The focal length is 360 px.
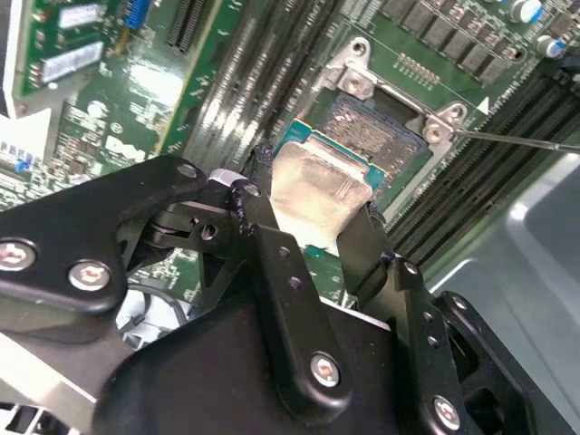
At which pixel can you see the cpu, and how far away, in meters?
(318, 181), 0.143 meters

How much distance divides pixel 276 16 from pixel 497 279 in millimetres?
168

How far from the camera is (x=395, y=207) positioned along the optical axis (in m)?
0.198

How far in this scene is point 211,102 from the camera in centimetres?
16.5

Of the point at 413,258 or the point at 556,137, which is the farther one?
the point at 413,258

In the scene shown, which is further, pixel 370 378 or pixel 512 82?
pixel 512 82

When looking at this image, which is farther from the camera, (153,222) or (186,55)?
(186,55)

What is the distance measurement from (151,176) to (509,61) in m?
0.156

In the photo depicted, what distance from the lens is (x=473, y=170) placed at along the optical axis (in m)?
0.181

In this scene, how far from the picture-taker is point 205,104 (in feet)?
0.541

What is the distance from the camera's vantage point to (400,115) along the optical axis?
16.8 centimetres

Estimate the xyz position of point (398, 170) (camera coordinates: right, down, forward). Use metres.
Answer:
(0.056, -0.023, 0.183)

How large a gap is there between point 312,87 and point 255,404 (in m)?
0.137

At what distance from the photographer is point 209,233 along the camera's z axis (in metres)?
0.107

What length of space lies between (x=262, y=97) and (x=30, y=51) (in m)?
0.091

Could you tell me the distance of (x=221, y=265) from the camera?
0.108m

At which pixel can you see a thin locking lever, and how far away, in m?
(517,139), 0.165 m

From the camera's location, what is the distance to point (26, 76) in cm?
9.6

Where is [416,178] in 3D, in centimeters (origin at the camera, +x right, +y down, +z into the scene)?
(6.7, -1.9, 18.7)
